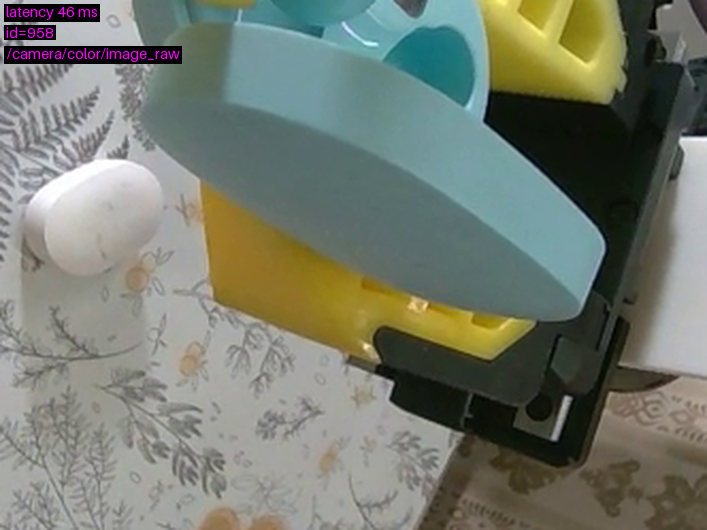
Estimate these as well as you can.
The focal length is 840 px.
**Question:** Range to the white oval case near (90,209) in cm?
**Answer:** 34.2 centimetres

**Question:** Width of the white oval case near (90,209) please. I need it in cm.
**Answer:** 6.1 centimetres

